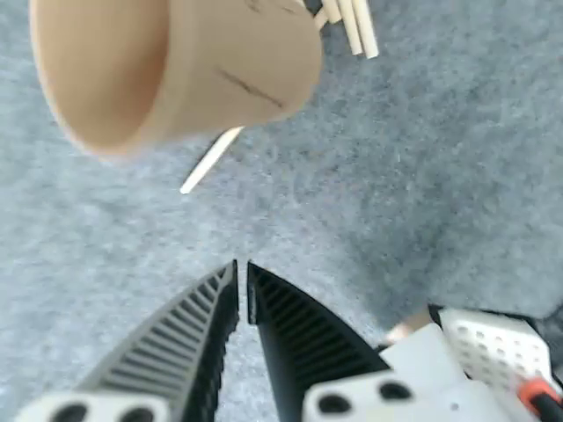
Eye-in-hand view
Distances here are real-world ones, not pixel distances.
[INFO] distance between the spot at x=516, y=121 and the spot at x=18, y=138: 10.1 inches.
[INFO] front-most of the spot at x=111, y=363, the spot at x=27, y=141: The spot at x=111, y=363.
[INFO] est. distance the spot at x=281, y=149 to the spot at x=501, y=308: 6.1 inches.
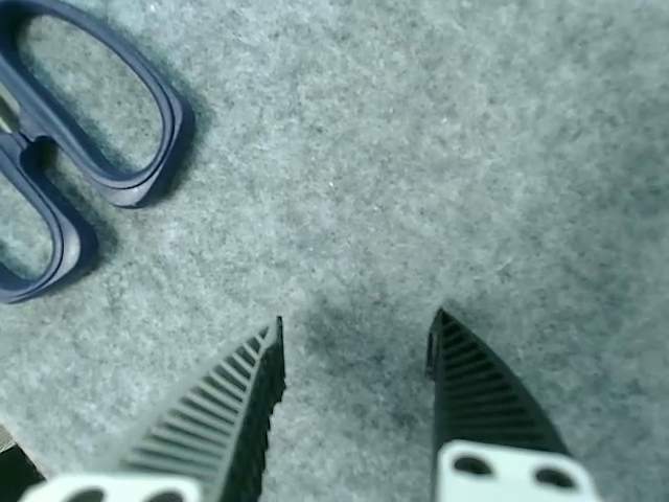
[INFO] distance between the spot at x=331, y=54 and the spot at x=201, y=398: 3.4 inches.
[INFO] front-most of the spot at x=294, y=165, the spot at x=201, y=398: The spot at x=201, y=398.
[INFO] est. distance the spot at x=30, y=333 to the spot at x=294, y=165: 3.5 inches.
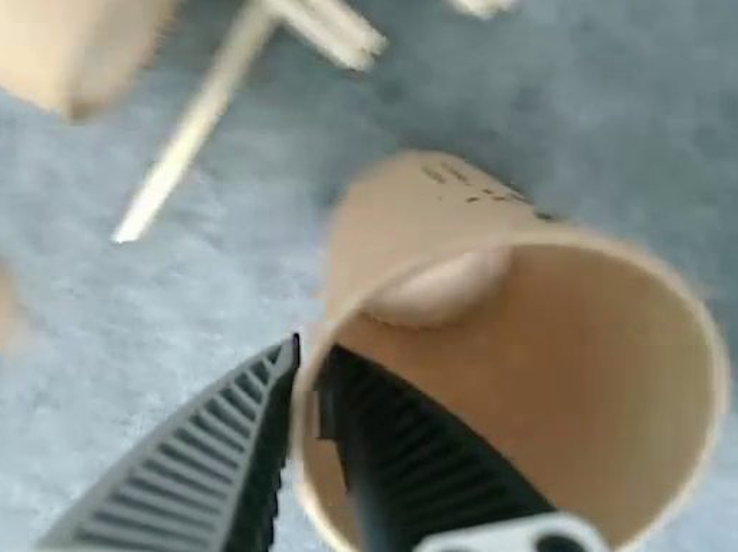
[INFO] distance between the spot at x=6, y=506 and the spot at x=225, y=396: 8.6 inches.
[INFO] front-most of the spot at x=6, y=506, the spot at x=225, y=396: The spot at x=225, y=396.
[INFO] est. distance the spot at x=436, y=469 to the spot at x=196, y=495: 1.3 inches.
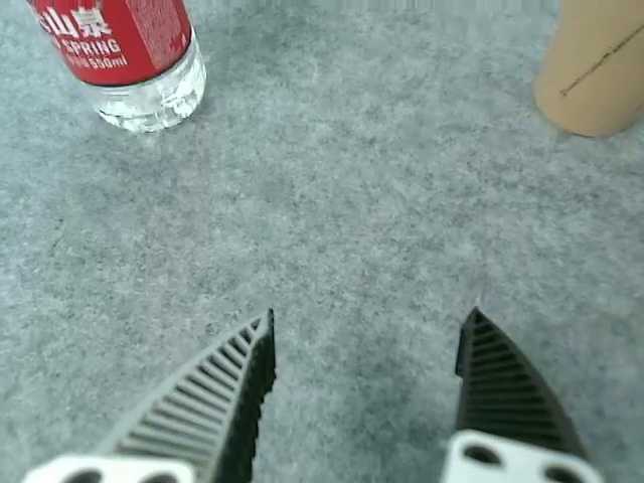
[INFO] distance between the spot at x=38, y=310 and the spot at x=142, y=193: 2.5 inches.
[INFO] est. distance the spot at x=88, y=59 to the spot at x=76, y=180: 2.2 inches.
